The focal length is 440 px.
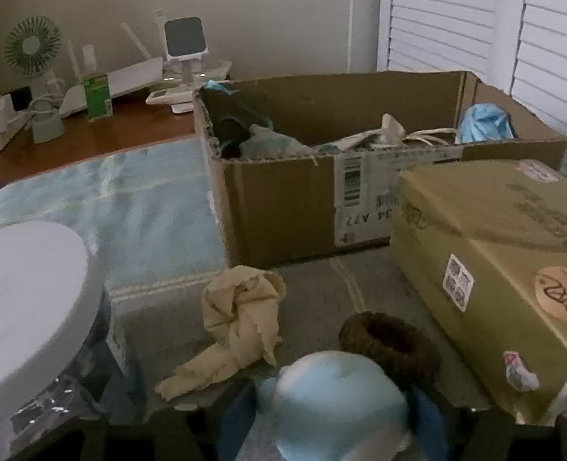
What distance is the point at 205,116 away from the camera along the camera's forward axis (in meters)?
0.248

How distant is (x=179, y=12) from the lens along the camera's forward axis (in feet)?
2.636

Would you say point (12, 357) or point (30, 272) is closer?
point (12, 357)

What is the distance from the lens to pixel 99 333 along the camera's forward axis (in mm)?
143

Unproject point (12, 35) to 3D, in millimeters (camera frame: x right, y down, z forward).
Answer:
(-433, -318, 548)

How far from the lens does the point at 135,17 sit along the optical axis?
78.3 centimetres

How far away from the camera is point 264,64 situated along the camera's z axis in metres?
0.912

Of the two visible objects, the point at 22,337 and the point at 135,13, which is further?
the point at 135,13

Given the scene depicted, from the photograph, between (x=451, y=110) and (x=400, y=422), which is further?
(x=451, y=110)

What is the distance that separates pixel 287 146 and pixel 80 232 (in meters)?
0.156

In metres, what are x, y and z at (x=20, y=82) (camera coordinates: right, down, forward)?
(-0.555, -0.323, 0.767)

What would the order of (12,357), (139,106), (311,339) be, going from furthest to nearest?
(139,106), (311,339), (12,357)

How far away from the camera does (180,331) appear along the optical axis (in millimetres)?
210

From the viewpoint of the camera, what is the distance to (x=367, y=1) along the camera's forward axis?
0.859 metres

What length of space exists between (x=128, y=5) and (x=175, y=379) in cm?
83.1

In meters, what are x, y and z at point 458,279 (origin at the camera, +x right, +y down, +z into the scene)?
(0.073, 0.020, 0.172)

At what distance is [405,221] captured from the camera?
0.214 metres

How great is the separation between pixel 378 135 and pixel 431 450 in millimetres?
214

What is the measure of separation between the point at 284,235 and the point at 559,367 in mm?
151

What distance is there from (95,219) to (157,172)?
73 mm

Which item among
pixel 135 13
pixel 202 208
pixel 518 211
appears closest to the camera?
pixel 518 211

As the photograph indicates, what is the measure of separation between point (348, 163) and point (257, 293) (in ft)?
0.264

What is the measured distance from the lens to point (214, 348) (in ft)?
0.594
